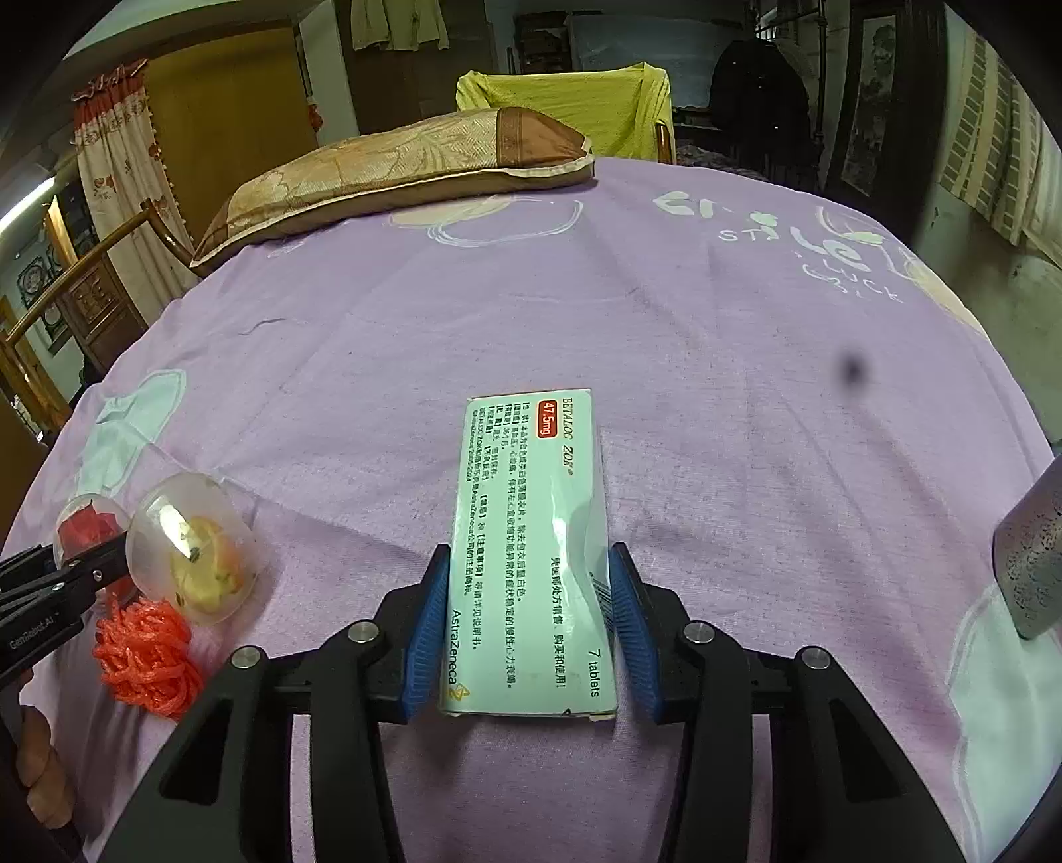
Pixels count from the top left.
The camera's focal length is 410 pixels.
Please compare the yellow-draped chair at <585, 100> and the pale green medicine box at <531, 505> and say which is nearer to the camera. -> The pale green medicine box.
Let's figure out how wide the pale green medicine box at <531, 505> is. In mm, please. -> About 42 mm.
